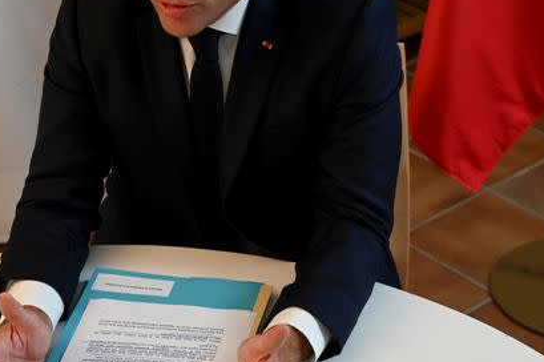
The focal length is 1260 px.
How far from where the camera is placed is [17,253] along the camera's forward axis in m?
1.49

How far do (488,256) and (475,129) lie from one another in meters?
0.58

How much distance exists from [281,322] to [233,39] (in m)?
0.44

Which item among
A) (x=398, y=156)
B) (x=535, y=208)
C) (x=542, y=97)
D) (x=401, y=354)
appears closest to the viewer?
(x=401, y=354)

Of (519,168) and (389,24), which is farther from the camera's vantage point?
(519,168)

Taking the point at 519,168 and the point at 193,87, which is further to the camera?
the point at 519,168

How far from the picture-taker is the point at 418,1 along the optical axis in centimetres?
380

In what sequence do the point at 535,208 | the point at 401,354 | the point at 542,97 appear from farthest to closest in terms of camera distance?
the point at 535,208
the point at 542,97
the point at 401,354

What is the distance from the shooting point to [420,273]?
9.24 ft

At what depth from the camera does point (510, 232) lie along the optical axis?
296 cm

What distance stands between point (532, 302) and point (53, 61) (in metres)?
1.38

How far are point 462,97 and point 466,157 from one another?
12cm

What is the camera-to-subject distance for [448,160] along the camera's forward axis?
2.42m

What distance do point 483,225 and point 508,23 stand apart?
0.81 meters

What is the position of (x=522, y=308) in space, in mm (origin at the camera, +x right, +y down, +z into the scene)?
(523, 266, 2690)

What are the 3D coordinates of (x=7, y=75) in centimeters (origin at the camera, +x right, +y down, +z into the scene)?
(-56, -22, 265)

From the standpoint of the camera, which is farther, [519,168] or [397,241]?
[519,168]

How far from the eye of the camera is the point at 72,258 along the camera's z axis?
1.48 metres

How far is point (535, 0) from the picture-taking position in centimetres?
226

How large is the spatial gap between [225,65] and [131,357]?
47cm

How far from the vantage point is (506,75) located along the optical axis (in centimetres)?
233

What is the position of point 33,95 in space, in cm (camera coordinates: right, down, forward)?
(-52, -19, 272)

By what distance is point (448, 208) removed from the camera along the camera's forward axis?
305 cm
